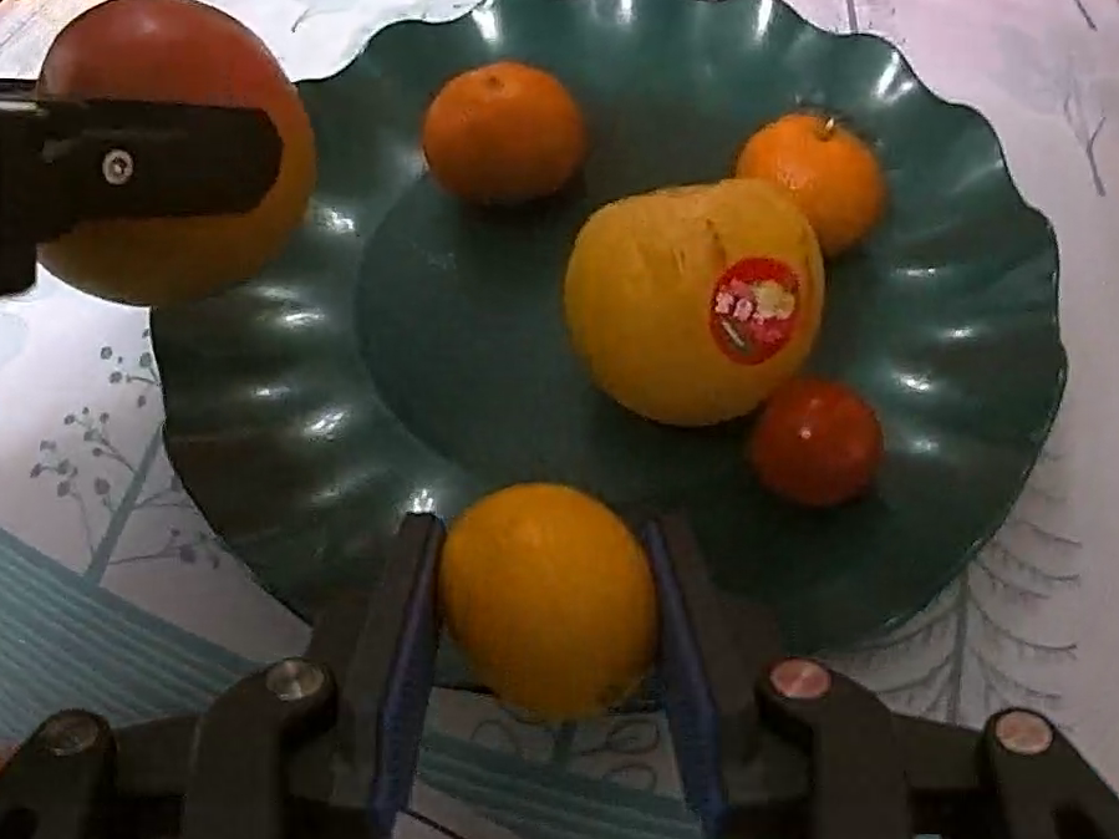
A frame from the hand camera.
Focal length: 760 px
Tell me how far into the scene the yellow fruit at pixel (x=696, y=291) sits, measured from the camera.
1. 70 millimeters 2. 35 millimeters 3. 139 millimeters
3
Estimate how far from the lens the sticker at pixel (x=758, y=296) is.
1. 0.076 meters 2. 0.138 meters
2
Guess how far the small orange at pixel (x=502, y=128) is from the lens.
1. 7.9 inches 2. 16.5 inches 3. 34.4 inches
1
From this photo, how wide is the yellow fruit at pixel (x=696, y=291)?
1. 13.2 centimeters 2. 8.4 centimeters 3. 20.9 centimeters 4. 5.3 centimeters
4
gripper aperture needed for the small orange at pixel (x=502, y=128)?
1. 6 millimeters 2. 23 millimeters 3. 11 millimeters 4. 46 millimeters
4
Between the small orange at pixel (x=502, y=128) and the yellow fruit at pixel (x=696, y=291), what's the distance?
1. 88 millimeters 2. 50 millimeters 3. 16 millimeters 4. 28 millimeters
1
